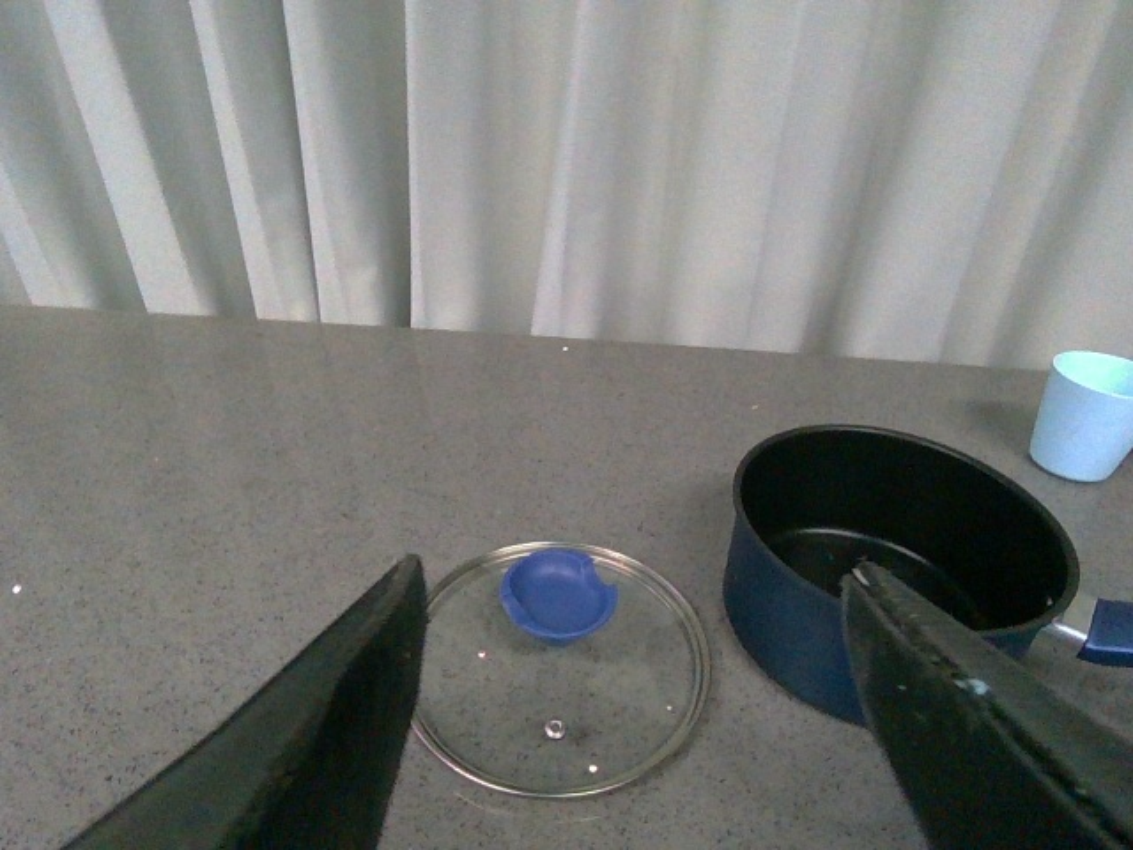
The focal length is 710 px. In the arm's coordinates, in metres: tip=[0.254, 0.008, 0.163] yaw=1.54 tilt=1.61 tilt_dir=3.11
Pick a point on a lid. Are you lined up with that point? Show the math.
Lid: at (558, 664)
Where the gripper would land if lowered straight down: below the image
Error right in the image: about -0.005 m
Error up in the image: about 0.203 m
Image right, in the arm's axes = (cos(yaw), sin(yaw)) = (cos(1.54), sin(1.54)) = (0.031, 1.000)
Image up, in the arm's axes = (-sin(yaw), cos(yaw)) = (-1.000, 0.031)
Move = error right * image right + error up * image up = -0.005 * (0.031, 1.000) + 0.203 * (-1.000, 0.031) = (-0.203, 0.001) m
New position = tip + move = (0.254, 0.008) + (-0.203, 0.001) = (0.051, 0.009) m
Length of the move = sqrt((-0.203)^2 + 0.001^2) = 0.203 m
Lined up (within 0.02 m)? 0.203 >= 0.02, so no
